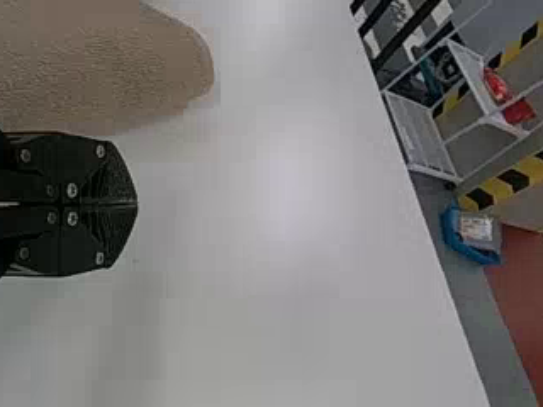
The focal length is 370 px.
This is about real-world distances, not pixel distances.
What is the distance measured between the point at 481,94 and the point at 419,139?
0.42 meters

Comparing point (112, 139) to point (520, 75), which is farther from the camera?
point (520, 75)

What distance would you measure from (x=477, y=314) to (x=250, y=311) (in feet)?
5.84

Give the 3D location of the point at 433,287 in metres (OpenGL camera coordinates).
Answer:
(0.150, -0.078, -0.346)

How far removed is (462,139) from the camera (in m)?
2.08

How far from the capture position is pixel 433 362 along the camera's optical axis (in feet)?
0.98

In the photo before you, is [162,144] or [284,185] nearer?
[162,144]

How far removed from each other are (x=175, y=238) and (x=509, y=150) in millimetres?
2066

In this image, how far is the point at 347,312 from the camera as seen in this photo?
0.28 meters

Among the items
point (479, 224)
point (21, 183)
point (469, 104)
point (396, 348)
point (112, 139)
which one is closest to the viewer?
point (21, 183)

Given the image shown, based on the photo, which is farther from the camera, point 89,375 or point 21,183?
point 89,375

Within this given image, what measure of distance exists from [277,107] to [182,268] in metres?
0.20

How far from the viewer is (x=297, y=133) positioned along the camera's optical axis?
36.2 centimetres

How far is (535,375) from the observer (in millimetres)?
1670

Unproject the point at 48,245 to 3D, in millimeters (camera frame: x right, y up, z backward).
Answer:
(-88, -16, -142)

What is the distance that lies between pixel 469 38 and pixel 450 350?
2389 millimetres

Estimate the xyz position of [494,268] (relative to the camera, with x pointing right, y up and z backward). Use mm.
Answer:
(1166, -342, -1954)

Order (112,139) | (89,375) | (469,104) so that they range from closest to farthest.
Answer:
(89,375), (112,139), (469,104)

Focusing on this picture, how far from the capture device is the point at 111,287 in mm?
207

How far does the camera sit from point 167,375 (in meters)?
0.20

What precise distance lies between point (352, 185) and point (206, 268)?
18.1 centimetres

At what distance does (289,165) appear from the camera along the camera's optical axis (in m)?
0.33

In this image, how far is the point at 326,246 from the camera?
12.03 inches
